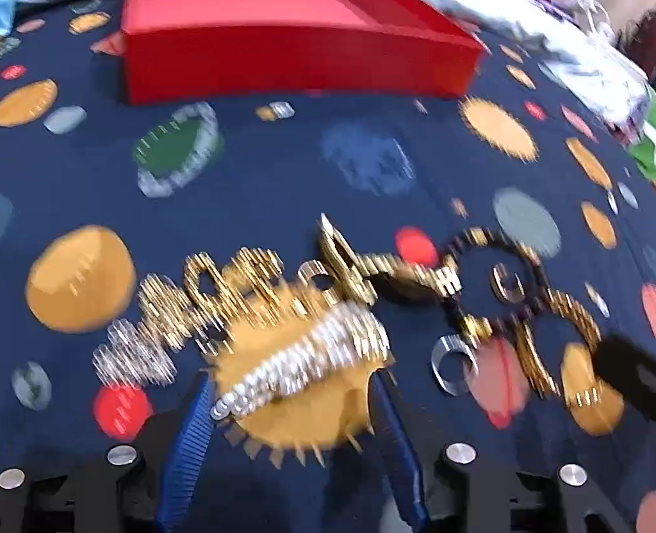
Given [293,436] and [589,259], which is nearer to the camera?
[293,436]

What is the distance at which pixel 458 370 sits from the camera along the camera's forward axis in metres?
0.15

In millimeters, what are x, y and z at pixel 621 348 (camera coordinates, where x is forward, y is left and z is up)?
(106, -102, -27)

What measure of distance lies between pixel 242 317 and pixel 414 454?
0.276ft

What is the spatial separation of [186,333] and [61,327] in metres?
0.05

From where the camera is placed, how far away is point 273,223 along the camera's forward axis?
0.546 ft

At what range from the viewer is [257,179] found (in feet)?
0.59

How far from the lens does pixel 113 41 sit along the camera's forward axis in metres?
0.24

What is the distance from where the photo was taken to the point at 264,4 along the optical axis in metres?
0.32

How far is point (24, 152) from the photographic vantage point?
159 millimetres

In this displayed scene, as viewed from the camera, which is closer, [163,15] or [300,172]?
[300,172]

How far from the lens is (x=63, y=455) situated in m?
0.09

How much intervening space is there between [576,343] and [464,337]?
0.07 metres

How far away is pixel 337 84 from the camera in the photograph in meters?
0.23

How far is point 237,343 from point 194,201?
6.8cm

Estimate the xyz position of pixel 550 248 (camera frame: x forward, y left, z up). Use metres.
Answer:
(0.204, -0.131, 0.011)
